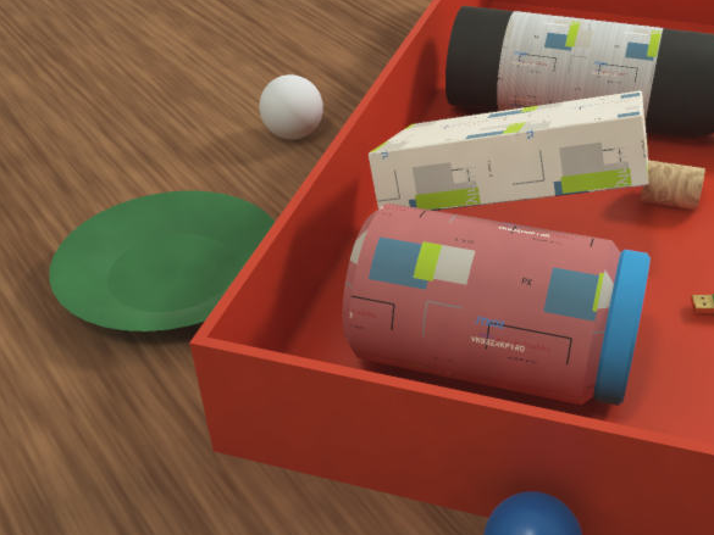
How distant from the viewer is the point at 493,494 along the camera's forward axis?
1.361 ft

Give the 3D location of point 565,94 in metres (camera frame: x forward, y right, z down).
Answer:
(0.665, 0.152, -0.126)

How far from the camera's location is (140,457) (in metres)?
0.466

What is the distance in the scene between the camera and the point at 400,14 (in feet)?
2.910

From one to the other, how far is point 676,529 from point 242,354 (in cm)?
20.6

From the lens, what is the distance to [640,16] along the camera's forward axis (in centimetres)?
85.7

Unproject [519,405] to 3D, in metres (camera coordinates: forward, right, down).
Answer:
(0.381, 0.068, 0.058)

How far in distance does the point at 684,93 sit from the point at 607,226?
0.395 feet

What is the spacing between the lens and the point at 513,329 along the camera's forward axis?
0.434 m

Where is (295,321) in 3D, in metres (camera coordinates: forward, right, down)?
(0.534, -0.035, 0.031)

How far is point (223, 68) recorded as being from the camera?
80.6cm

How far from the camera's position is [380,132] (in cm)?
62.8

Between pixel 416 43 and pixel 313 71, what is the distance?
0.478 ft

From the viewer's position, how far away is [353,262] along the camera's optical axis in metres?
0.460

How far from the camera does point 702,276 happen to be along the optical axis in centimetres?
55.5
